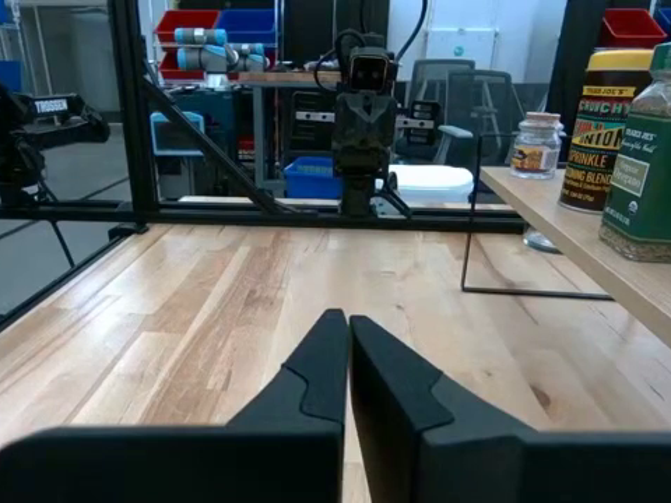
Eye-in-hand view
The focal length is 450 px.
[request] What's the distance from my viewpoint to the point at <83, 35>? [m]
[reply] Roughly 4.453 m.
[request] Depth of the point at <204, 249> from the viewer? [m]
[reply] Roughly 0.652 m.
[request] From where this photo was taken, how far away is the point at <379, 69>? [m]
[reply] Roughly 0.562 m.
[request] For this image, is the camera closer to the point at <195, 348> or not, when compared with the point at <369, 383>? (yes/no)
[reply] No.
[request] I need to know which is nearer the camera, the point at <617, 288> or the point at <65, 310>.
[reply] The point at <617, 288>.
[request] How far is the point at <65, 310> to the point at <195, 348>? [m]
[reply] Roughly 0.173 m.
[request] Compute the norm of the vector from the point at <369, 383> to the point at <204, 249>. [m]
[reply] Roughly 0.604 m.
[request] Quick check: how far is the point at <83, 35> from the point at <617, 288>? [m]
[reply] Roughly 5.497 m.
